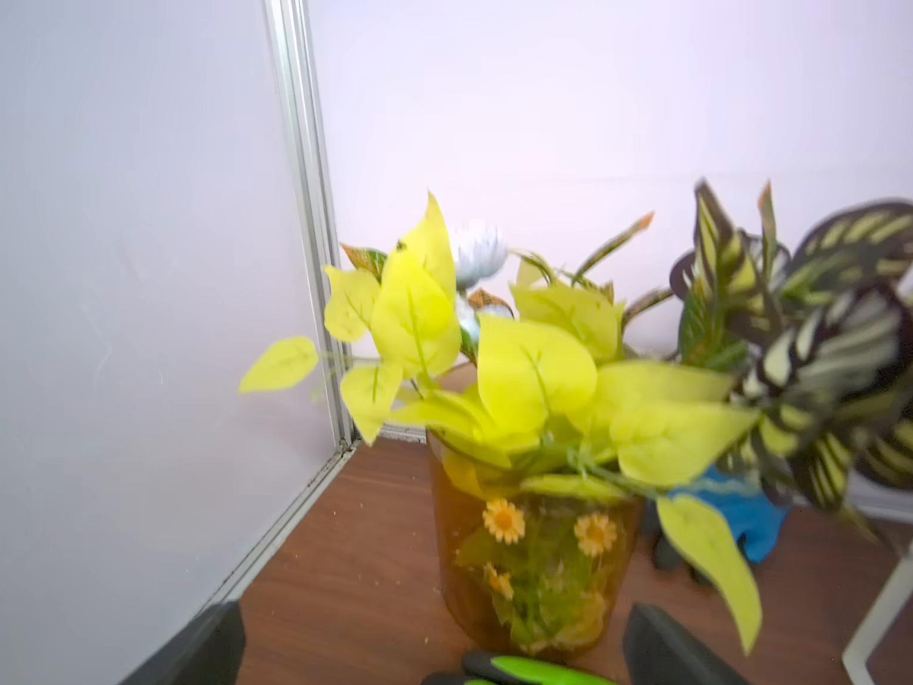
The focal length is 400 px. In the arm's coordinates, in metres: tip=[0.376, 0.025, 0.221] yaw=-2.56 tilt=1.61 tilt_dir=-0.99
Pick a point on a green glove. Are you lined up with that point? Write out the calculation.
Green glove: at (501, 683)
Going straight down, the gripper lands: below the picture
Offset right in the picture ≈ 0.048 m
Offset up in the picture ≈ 0.100 m
Picture right, in the arm's axes = (cos(yaw), sin(yaw)) = (cos(-2.56), sin(-2.56)) = (-0.836, -0.549)
Picture up, in the arm's axes = (-sin(yaw), cos(yaw)) = (0.549, -0.836)
Move = offset right · picture right + offset up · picture up = 0.048 · (-0.836, -0.549) + 0.100 · (0.549, -0.836) = (0.015, -0.110) m
Goal = tip + move = (0.376, 0.025) + (0.015, -0.110) = (0.391, -0.085) m
Distance to move = √(0.015² + (-0.110)²) = 0.111 m
Lined up (within 0.02 m)? 0.111 ≥ 0.02, so no
